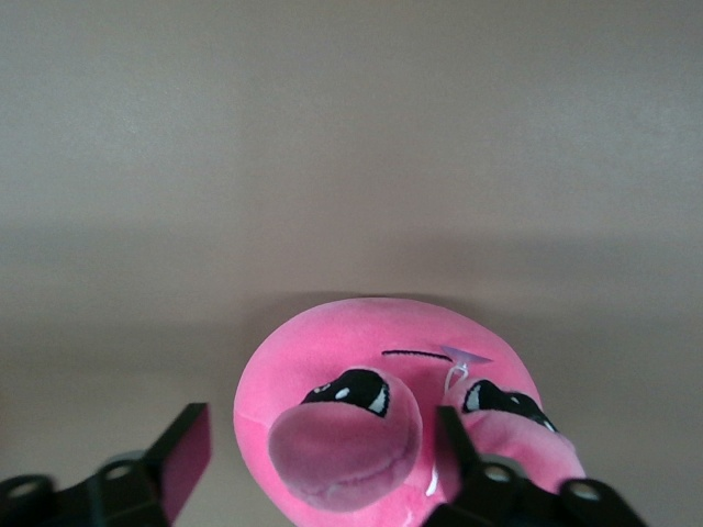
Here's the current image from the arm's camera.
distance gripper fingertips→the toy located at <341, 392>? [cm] 1.4
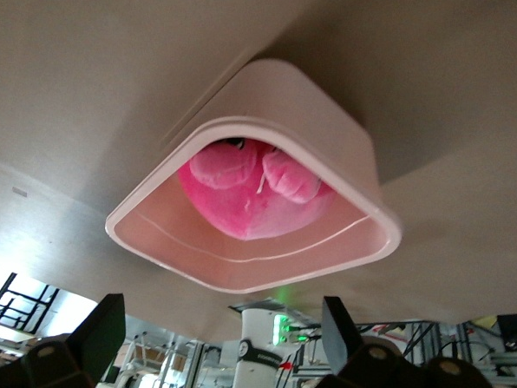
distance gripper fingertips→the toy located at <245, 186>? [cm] 19.8
